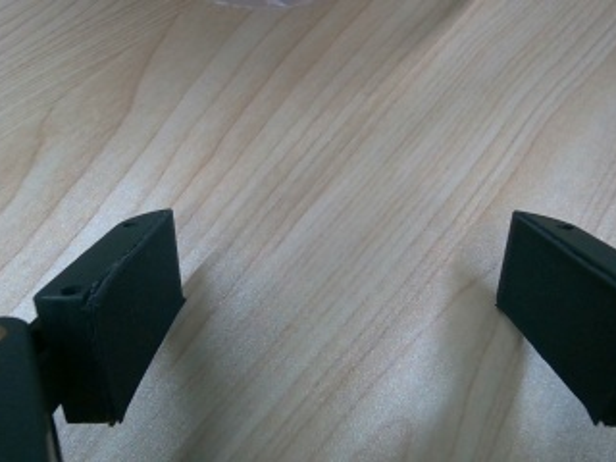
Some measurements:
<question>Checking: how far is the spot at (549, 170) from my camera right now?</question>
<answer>Maybe 121 millimetres.</answer>
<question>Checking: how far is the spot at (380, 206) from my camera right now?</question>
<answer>Maybe 115 millimetres.</answer>
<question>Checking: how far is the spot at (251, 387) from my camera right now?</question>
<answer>Maybe 94 millimetres.</answer>
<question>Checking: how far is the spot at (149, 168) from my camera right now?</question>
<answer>Maybe 120 millimetres.</answer>
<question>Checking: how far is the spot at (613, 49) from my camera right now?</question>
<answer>Maybe 143 millimetres.</answer>
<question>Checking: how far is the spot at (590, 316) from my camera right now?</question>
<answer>Maybe 69 millimetres.</answer>
